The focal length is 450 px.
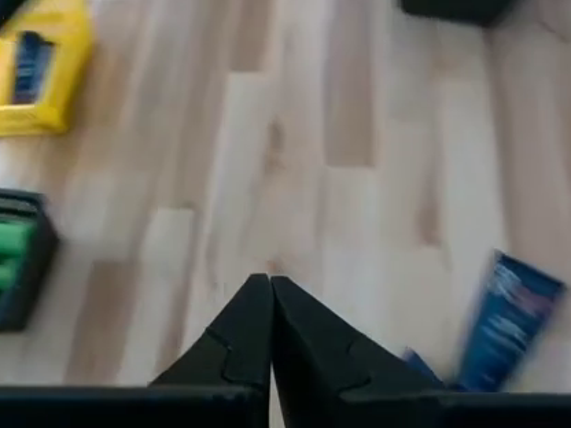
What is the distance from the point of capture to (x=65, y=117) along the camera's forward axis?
1.298 feet

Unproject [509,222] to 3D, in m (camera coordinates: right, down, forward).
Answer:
(0.157, 0.007, 0.337)

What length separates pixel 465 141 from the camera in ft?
1.21

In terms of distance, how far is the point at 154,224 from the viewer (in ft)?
1.17

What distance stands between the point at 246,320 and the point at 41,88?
16.50 inches

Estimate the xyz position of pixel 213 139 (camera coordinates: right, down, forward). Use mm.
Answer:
(-64, -66, 389)

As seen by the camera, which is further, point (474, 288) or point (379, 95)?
point (379, 95)

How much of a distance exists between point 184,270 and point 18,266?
120 mm

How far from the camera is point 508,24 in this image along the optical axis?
16.39 inches

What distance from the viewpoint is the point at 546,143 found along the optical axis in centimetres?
36.3

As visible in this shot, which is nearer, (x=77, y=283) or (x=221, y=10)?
(x=77, y=283)

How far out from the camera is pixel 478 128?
373 mm

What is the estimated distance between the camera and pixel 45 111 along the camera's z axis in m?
0.37

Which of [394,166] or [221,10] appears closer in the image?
[394,166]

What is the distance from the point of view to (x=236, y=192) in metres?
0.36

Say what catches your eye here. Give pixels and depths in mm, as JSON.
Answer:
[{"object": "tubes", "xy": [505, 317], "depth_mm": 295}]

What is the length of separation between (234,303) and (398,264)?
0.846 feet

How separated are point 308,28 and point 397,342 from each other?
298 mm
